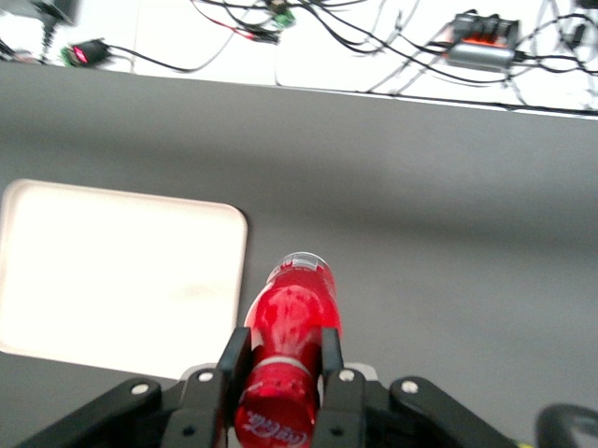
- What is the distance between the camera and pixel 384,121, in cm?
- Maybe 53.1 centimetres.
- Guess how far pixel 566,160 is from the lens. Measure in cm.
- Maybe 51.7 centimetres.
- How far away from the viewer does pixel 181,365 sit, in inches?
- Roughly 21.2 inches.
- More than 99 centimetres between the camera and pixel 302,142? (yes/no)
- no
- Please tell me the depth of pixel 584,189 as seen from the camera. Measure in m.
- Depth: 0.515 metres.
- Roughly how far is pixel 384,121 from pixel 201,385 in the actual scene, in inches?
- Just about 19.5 inches.
